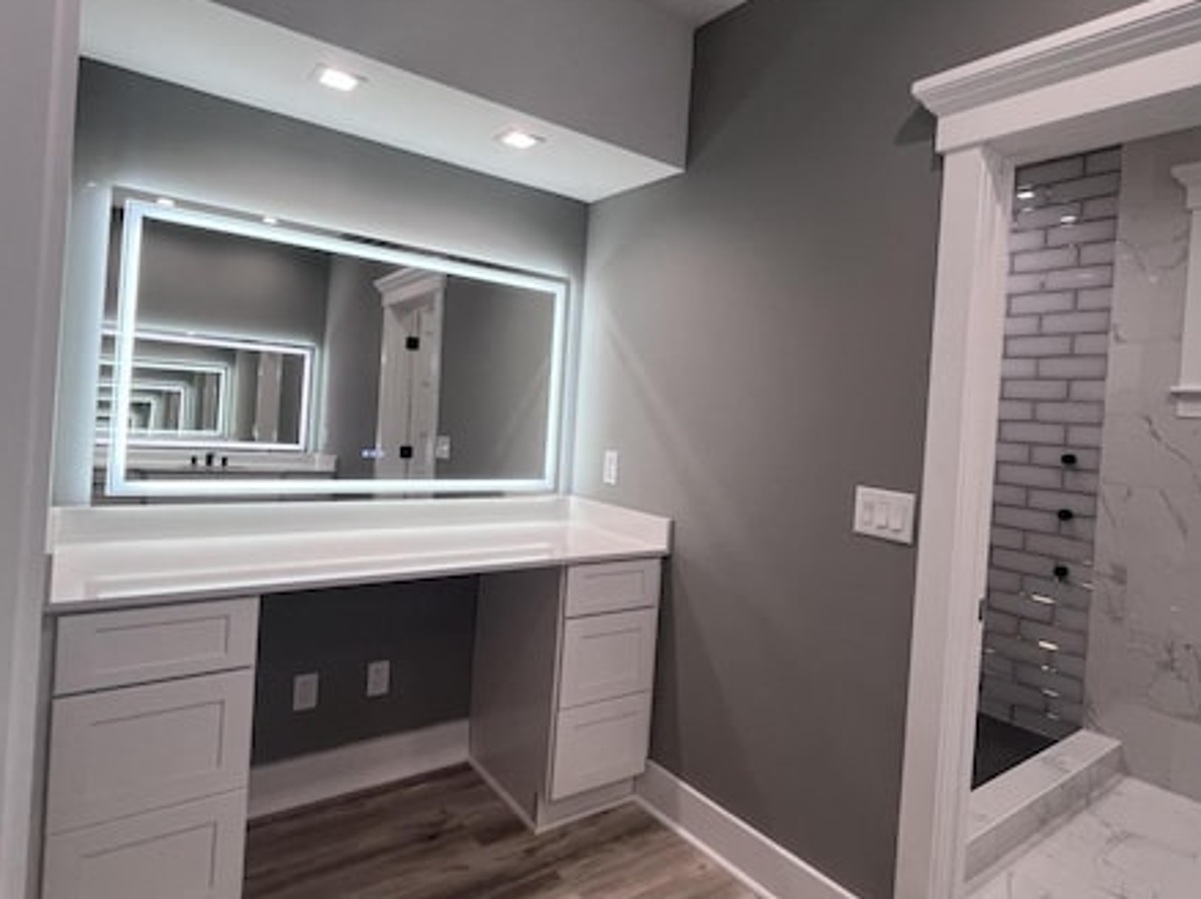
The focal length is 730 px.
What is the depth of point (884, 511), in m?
1.819
